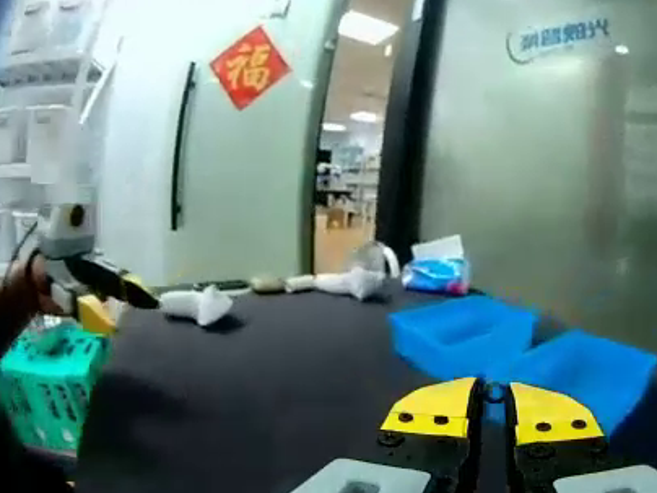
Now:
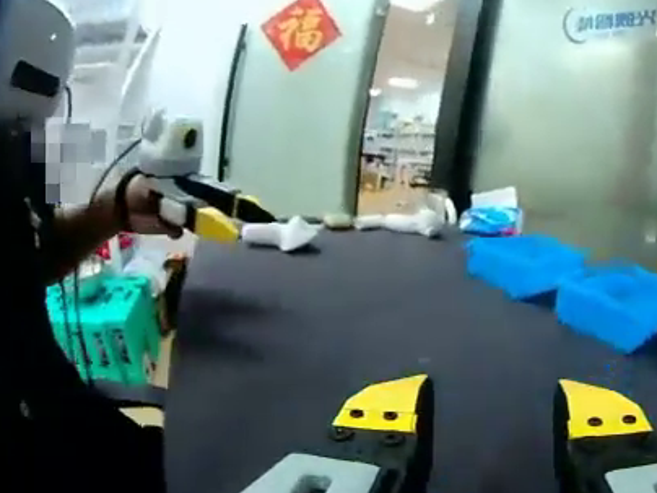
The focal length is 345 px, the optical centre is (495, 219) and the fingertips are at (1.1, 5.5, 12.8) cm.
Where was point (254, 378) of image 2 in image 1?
[162, 482]
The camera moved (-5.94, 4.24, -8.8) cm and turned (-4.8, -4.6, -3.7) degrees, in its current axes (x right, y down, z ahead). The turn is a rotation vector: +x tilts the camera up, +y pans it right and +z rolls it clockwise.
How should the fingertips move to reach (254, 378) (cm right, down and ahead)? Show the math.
Match in image 1: (162, 482)
Lens distortion: too large to triangulate
Depth by eye: about 19.6 cm
Right of the camera: about -18.5 cm
Down from the camera: about 12.2 cm
Offset = (right, down, depth) - fingertips = (-18.5, 12.2, 19.6) - (1.1, 5.5, 12.8) = (-19.6, 6.7, 6.8) cm
Is that point where the fingertips would close? no
